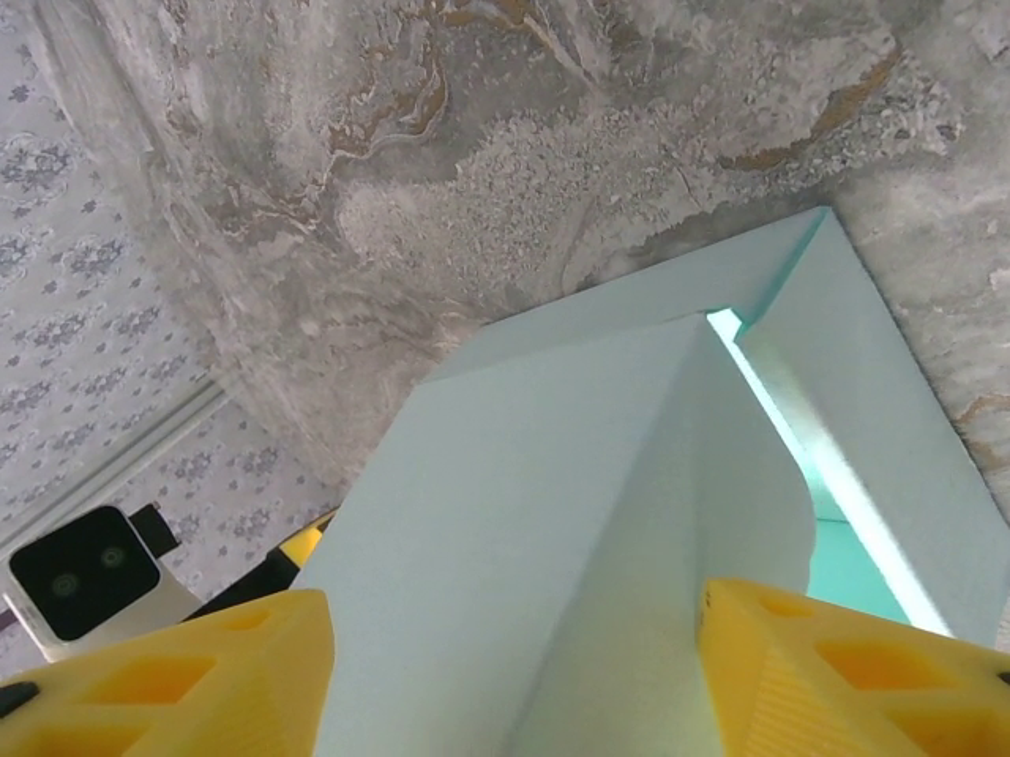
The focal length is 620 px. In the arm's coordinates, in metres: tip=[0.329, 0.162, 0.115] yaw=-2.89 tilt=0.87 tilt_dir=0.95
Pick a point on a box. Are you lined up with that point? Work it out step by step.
Box: at (553, 522)
Going straight down, the gripper lands at: (514, 612)
Gap right in the picture ~ -0.005 m (measured parallel to the ground, though from here the point appears right of the landing spot)
Gap up in the picture ~ -0.003 m
Picture right, in the arm's axes = (cos(yaw), sin(yaw)) = (cos(-2.89), sin(-2.89)) = (-0.969, -0.249)
Picture up, in the arm's axes = (-sin(yaw), cos(yaw)) = (0.249, -0.969)
Move = gap right * picture right + gap up * picture up = -0.005 * (-0.969, -0.249) + (-0.003) * (0.249, -0.969) = (0.004, 0.004) m
New position = tip + move = (0.329, 0.162) + (0.004, 0.004) = (0.333, 0.166) m
Distance to move = sqrt(0.004**2 + 0.004**2) = 0.006 m
Lined up (within 0.02 m)? 0.006 < 0.02, so yes
